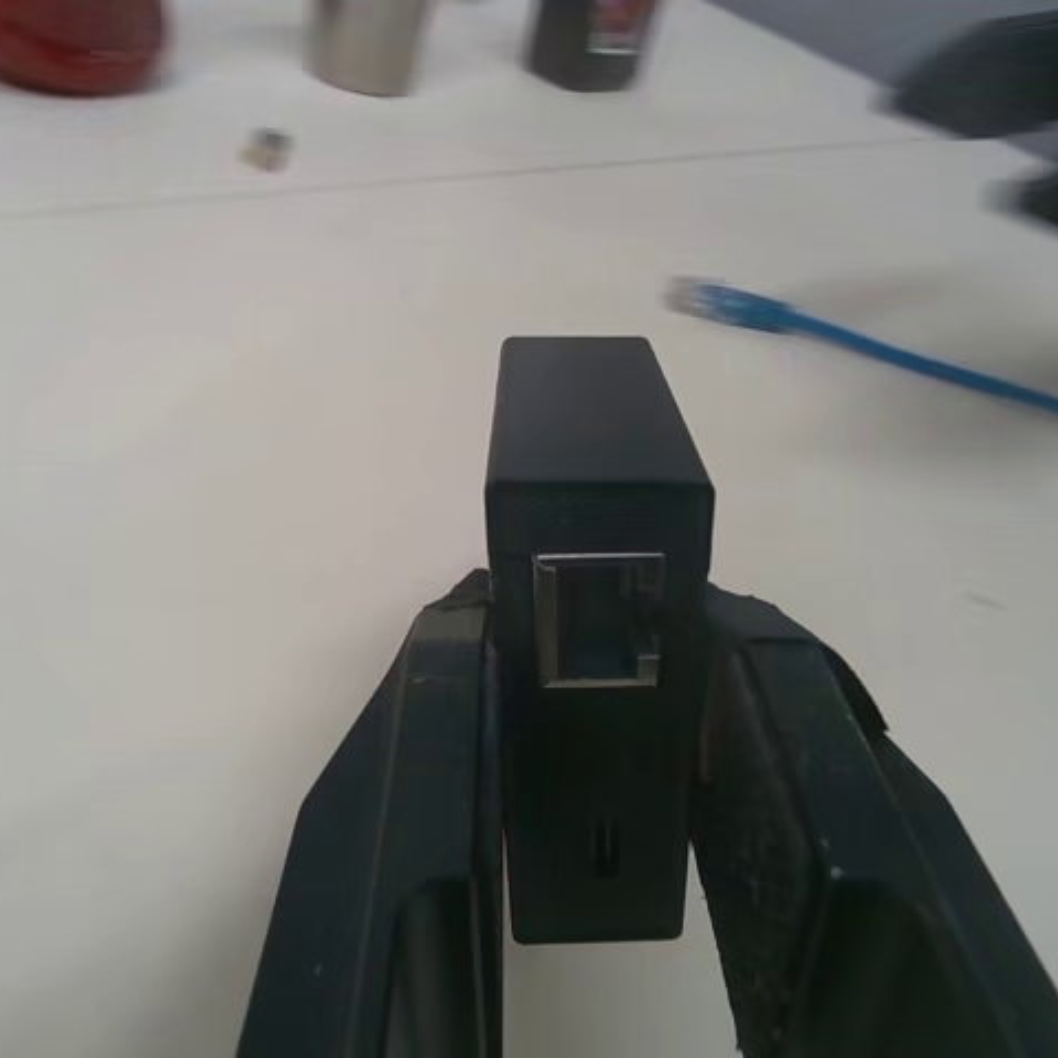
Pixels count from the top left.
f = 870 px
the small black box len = 69mm
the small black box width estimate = 19mm
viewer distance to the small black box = 77mm
